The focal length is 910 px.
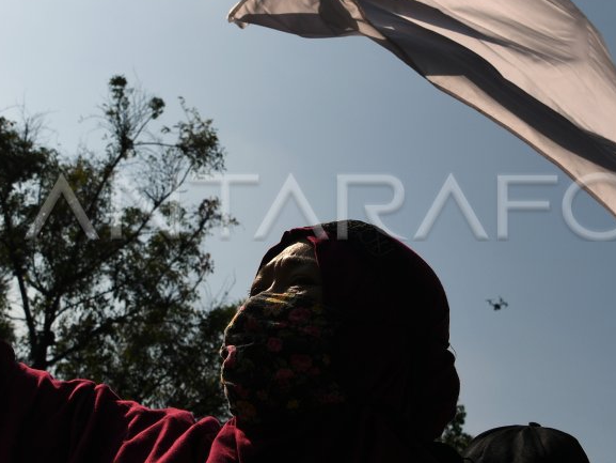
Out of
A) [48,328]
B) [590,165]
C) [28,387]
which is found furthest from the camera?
[48,328]

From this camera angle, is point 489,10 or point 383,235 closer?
point 383,235

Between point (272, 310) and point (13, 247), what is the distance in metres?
14.4

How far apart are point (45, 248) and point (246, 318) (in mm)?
14274

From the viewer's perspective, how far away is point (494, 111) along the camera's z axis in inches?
124

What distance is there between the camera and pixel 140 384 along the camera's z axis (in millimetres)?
15479

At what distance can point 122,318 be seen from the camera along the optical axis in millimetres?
15539

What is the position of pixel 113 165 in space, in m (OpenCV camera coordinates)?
(-3.32, -1.15, 16.07)

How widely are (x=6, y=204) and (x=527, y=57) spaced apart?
45.2 ft

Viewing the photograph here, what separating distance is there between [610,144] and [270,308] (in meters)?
1.64

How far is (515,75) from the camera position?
319 cm

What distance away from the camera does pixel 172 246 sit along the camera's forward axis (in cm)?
1608

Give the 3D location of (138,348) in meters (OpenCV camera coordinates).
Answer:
(-2.78, 1.92, 15.51)

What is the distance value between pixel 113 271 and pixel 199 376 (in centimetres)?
228

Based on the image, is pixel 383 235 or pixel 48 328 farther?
pixel 48 328

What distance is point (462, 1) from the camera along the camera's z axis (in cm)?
347

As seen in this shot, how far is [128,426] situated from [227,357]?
10.5 inches

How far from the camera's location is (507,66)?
3216 millimetres

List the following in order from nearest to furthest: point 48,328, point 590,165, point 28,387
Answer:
point 28,387 < point 590,165 < point 48,328

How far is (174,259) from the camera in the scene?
1611 centimetres

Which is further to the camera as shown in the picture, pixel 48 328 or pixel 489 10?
pixel 48 328

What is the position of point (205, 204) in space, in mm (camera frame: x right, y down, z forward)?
(-1799, -483, 16432)

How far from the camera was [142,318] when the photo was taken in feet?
51.1
